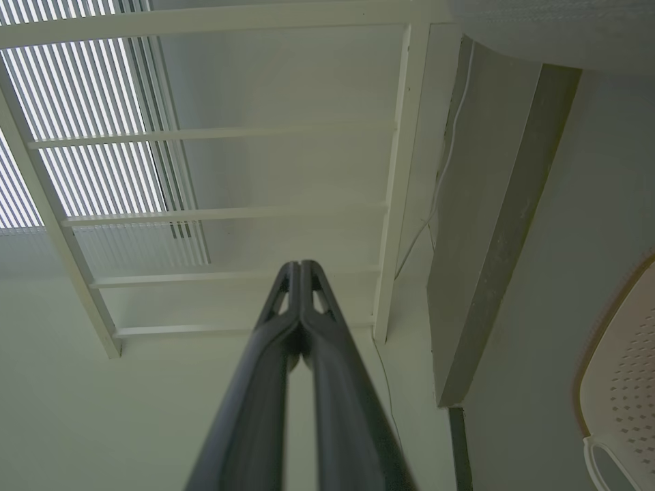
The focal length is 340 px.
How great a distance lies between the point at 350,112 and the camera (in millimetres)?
920

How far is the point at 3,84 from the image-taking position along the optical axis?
1.963ft

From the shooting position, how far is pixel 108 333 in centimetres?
96.8

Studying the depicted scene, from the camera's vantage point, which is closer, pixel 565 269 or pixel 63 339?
pixel 565 269

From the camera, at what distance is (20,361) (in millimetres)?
977

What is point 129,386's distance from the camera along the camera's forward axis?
97.9 cm

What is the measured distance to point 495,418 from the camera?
0.887 meters

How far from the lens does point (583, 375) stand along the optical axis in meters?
0.437

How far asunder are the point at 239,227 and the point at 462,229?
635 mm

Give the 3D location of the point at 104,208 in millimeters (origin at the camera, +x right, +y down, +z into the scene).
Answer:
(-635, -107, 888)

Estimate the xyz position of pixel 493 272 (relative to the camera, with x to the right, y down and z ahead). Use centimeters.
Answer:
(36.9, 6.0, 78.7)

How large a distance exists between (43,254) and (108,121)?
0.658m

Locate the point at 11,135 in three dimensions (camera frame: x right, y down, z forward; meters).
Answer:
(-0.691, -0.243, 0.642)

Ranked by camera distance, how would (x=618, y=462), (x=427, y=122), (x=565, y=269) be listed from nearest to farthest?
(x=618, y=462)
(x=565, y=269)
(x=427, y=122)

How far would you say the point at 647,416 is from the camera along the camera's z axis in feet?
1.422

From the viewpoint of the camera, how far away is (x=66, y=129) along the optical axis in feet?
2.435

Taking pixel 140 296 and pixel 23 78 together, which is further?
pixel 140 296

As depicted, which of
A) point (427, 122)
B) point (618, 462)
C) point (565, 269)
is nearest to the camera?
point (618, 462)

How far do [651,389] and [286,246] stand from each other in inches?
34.25

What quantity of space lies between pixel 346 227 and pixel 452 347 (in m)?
0.457

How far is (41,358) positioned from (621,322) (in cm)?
142.5

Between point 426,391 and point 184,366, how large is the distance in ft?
2.461
